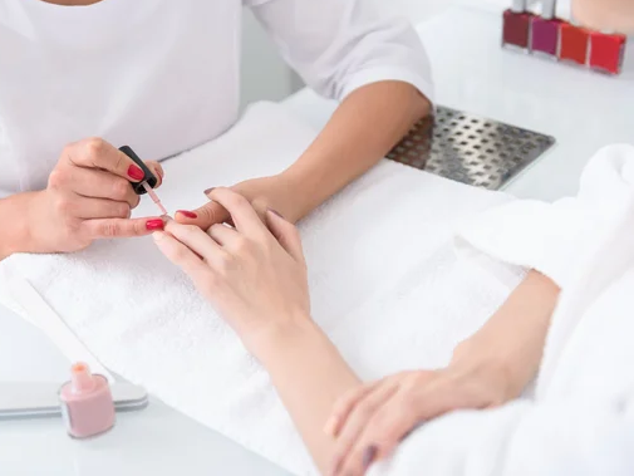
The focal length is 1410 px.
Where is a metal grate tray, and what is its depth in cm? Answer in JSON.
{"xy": [470, 148], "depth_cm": 133.2}
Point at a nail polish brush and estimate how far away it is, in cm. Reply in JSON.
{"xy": [146, 180], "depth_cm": 113.4}
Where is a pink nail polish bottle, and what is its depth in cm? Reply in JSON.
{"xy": [87, 403], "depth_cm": 99.4}
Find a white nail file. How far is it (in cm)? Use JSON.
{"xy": [0, 400], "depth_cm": 102.4}
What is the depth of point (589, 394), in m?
0.925
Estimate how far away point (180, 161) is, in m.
1.299
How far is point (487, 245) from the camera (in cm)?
111.4
